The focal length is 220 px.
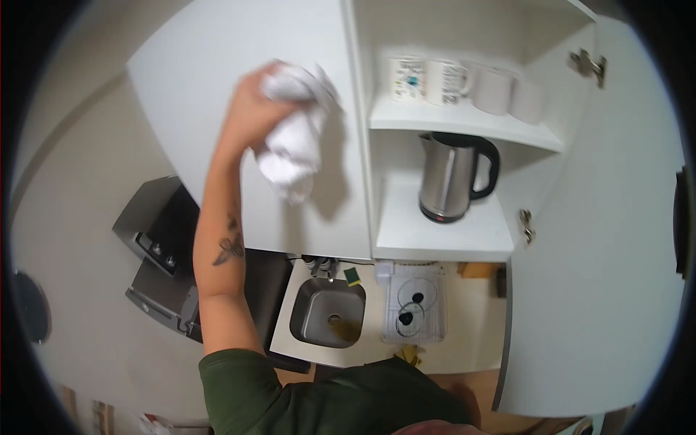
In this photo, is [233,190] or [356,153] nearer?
[233,190]

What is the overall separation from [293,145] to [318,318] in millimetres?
1224

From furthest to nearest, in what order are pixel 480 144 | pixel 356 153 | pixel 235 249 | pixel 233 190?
pixel 480 144 > pixel 356 153 > pixel 235 249 > pixel 233 190

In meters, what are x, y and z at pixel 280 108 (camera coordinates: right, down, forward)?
(-0.070, -0.116, 0.197)

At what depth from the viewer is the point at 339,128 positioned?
0.331m

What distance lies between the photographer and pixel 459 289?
1.039 metres

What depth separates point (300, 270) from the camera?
3.975 feet

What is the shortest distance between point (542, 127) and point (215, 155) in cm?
62.0

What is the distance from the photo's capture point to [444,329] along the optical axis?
92.3cm

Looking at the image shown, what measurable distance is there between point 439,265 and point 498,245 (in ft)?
1.731

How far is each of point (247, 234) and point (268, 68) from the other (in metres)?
0.542

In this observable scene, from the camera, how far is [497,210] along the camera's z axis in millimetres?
584

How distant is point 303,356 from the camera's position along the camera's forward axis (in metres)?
0.948

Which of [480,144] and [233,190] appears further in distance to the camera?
[480,144]

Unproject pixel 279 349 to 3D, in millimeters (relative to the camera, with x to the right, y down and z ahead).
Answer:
(-360, 648, 968)

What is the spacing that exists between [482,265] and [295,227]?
0.963m

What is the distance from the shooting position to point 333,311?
127.0 centimetres

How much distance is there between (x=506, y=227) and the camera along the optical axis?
0.563 metres

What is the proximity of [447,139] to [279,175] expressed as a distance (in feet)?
1.364

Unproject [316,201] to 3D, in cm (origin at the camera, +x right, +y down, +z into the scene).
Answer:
(-7.0, -4.6, 46.3)

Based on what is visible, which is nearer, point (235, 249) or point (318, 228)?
point (235, 249)

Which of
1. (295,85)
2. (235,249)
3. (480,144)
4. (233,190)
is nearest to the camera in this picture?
(295,85)

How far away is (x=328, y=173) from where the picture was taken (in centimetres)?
40.2
